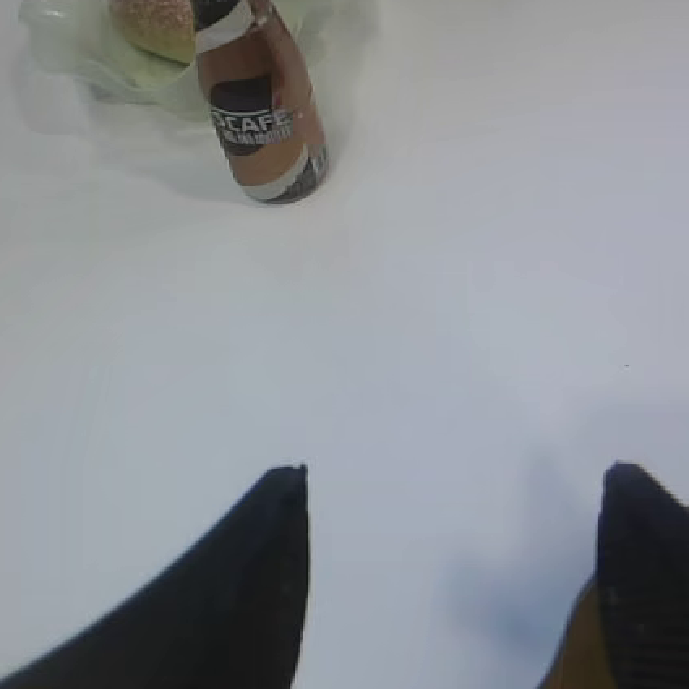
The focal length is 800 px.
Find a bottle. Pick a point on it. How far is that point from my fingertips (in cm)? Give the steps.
Where the fingertips would meet: pixel (452, 523), depth ≈ 12.0 cm
Bottle: pixel (253, 78), depth ≈ 40.3 cm
Forward = object depth − fingertip depth = 40.3 − 12.0 = 28.3 cm
Right of the fingertips ≈ -9.5 cm
Down from the fingertips ≈ -15.0 cm
Total distance = √(forward² + right² + down²) = √(28.3² + (-9.5)² + (-15.0)²) = 33.4 cm
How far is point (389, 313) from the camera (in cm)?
41.4
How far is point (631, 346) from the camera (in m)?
0.390
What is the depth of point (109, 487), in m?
0.368
